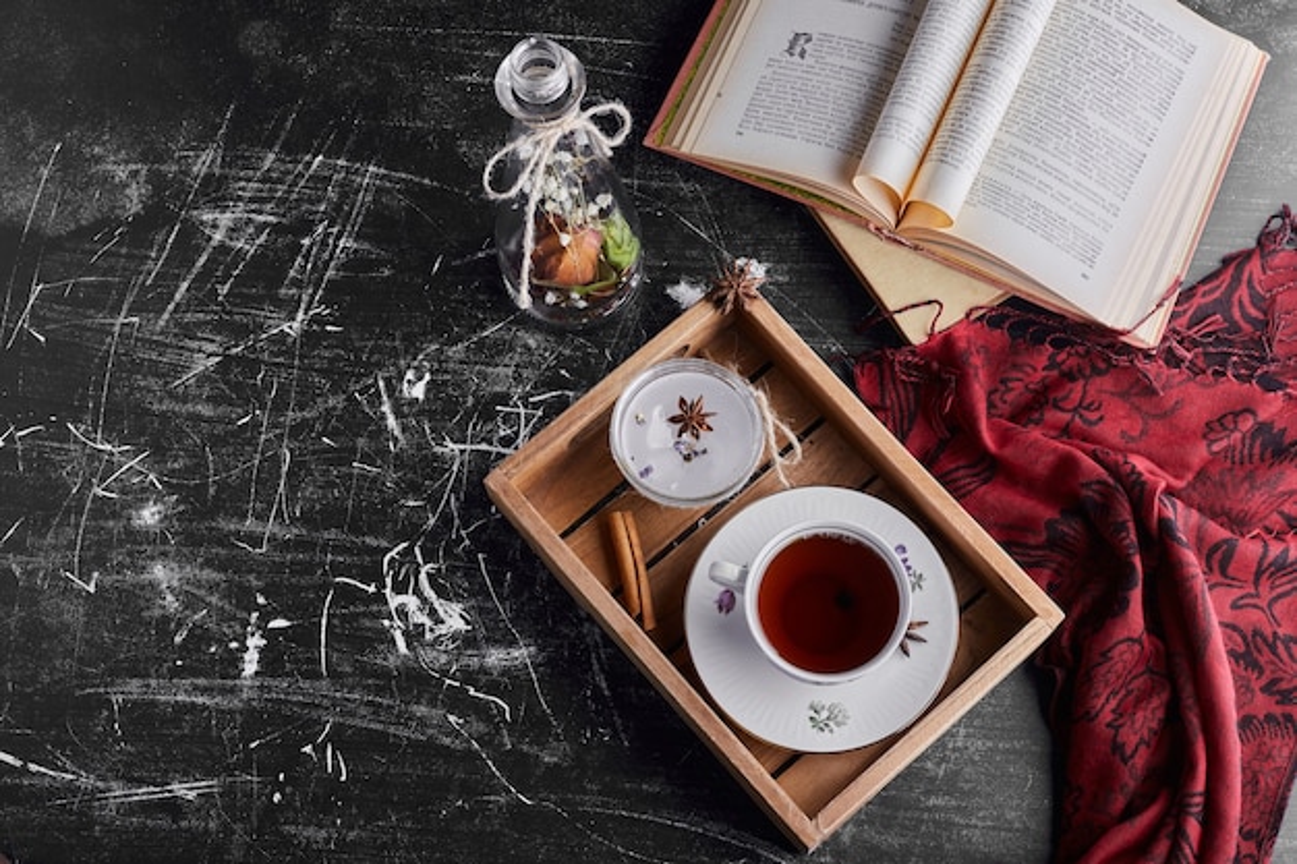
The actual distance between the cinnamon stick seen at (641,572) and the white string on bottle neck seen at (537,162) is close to two hundred twenty-eight millimetres.
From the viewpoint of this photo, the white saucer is one thousand one hundred thirteen millimetres away.
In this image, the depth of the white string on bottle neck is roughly one thousand one hundred twenty-nine millimetres.
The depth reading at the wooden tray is one thousand one hundred sixty-eight millimetres.
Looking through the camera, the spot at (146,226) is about one thousand two hundred forty-three millimetres away.
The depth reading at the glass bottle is one thousand one hundred fifty-three millimetres.
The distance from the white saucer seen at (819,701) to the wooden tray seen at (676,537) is one hundred twenty-five millimetres.
